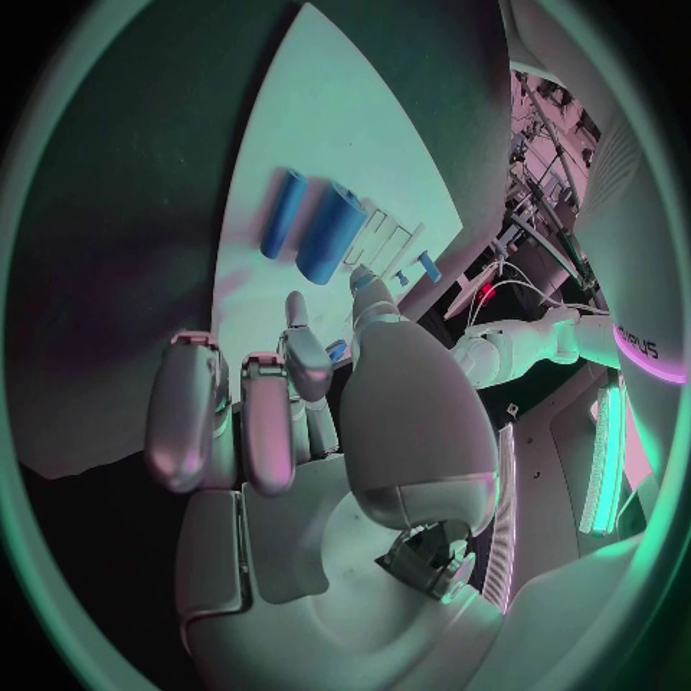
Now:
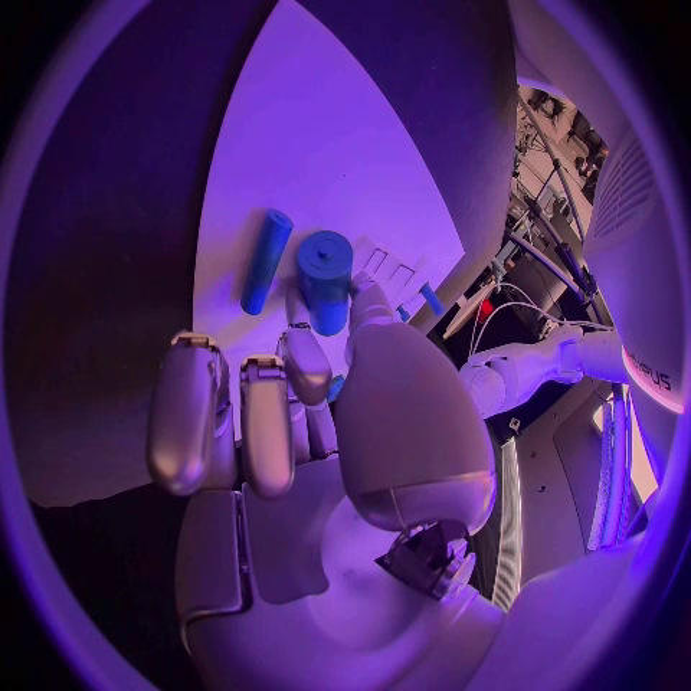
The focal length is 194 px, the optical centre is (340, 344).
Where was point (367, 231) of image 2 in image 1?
[370, 194]
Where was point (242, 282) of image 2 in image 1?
[262, 231]
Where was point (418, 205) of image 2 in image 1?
[415, 175]
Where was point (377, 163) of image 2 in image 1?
[379, 136]
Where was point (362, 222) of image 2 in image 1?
[365, 186]
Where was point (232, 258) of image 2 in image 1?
[256, 208]
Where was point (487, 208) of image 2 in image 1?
[485, 185]
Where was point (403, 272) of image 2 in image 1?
[401, 234]
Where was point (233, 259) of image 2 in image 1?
[257, 209]
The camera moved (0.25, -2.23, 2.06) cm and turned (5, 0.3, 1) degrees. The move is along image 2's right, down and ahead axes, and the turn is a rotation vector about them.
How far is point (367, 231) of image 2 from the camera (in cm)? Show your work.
Same point in image 1: (370, 194)
Lens distortion: too large to triangulate
Depth by eye ≈ 13.6 cm
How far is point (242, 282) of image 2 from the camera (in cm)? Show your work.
Same point in image 1: (262, 231)
Lens distortion: too large to triangulate
Depth by eye ≈ 10.5 cm
